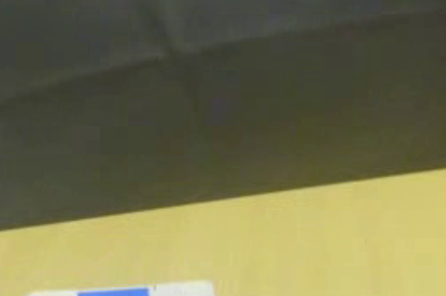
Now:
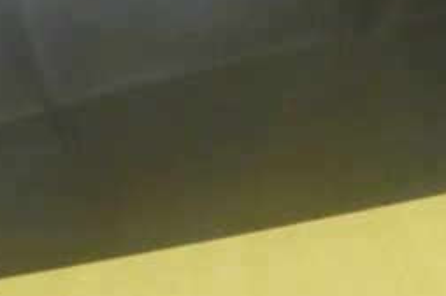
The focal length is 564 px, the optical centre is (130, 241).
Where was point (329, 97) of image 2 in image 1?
[440, 60]
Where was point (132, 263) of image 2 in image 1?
[248, 207]
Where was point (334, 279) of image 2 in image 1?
[443, 230]
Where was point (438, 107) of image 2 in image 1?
out of view
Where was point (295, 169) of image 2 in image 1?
[405, 126]
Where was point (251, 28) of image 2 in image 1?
out of view
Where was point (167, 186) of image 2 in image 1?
[282, 136]
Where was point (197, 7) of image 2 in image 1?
out of view
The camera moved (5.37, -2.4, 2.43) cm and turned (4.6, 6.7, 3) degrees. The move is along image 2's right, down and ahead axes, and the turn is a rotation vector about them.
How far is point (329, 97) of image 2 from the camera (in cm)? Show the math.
Match in image 1: (440, 60)
Lens distortion: too large to triangulate
Estimated depth ≈ 53.1 cm
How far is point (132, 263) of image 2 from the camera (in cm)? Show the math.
Match in image 1: (248, 207)
Lens distortion: too large to triangulate
Estimated depth ≈ 59.2 cm
